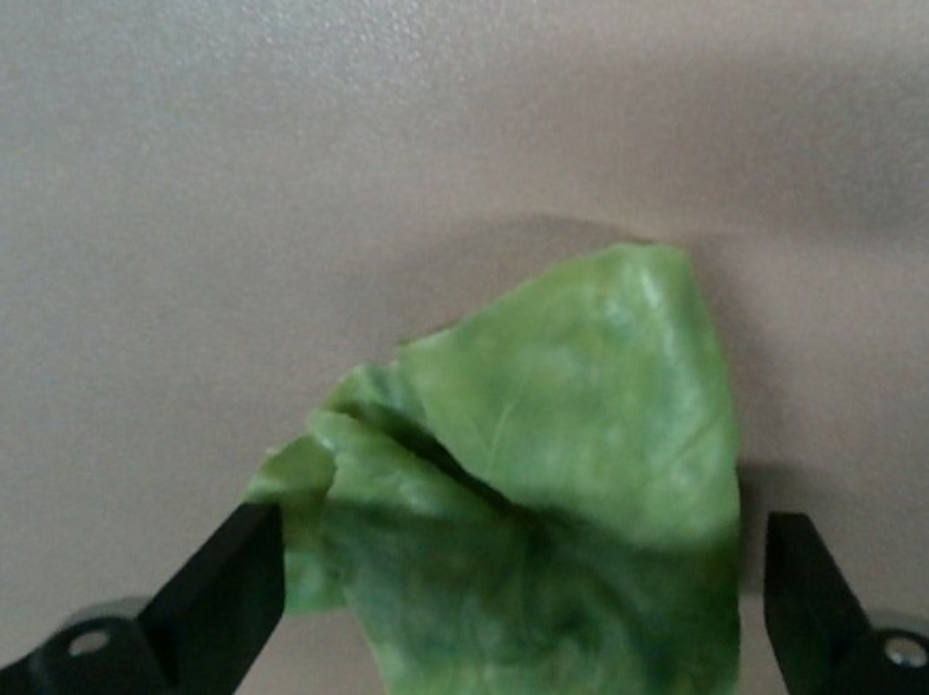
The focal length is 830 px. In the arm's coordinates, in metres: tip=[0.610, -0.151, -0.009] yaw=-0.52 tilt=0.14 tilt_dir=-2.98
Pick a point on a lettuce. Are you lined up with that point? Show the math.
Lettuce: at (512, 494)
Going straight down, the gripper lands at: (525, 550)
Error right in the picture ≈ 0.003 m
Error up in the picture ≈ 0.026 m
Picture right, in the arm's axes = (cos(yaw), sin(yaw)) = (cos(-0.52), sin(-0.52)) = (0.868, -0.497)
Picture up, in the arm's axes = (-sin(yaw), cos(yaw)) = (0.497, 0.868)
Move = error right × picture right + error up × picture up = 0.003 × (0.868, -0.497) + 0.026 × (0.497, 0.868) = (0.016, 0.021) m
Target = tip + move = (0.610, -0.151) + (0.016, 0.021) = (0.626, -0.130) m
Length of the move = √(0.016² + 0.021²) = 0.026 m
Lined up (within 0.02 m)? 0.026 ≥ 0.02, so no
